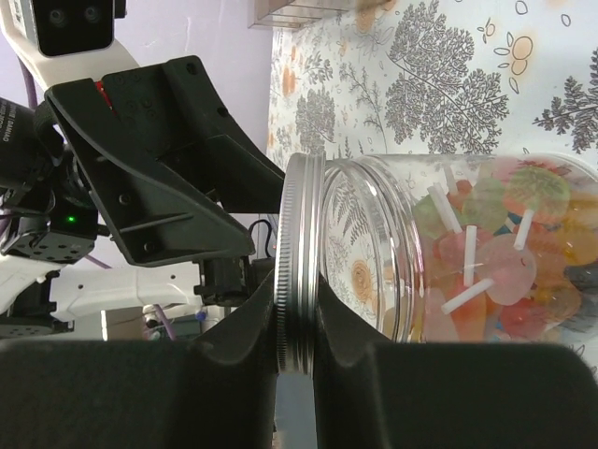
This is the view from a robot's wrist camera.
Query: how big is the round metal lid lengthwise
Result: 3 inches end to end.
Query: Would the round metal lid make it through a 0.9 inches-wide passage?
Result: Yes.
